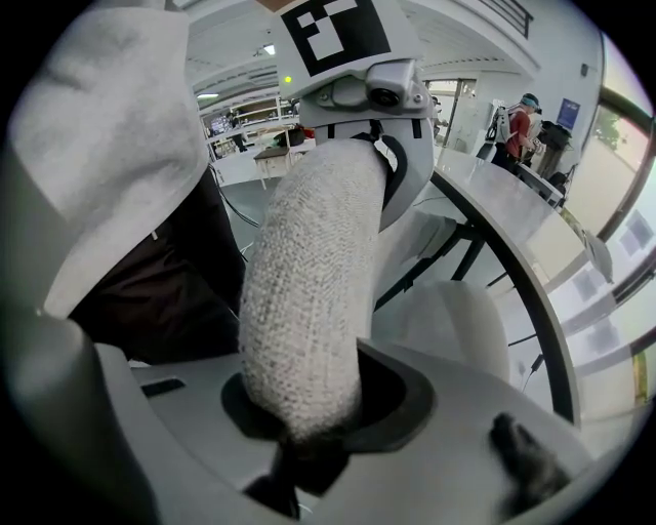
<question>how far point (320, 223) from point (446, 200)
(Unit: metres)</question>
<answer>2.242 metres</answer>
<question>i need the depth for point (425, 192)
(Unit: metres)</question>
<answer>1.730 metres</answer>
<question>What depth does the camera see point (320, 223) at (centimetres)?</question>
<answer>12.4 centimetres</answer>
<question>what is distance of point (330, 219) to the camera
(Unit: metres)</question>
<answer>0.125 metres</answer>
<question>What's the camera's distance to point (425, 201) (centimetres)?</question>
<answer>160.5 centimetres</answer>
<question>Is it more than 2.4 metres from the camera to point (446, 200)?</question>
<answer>no</answer>
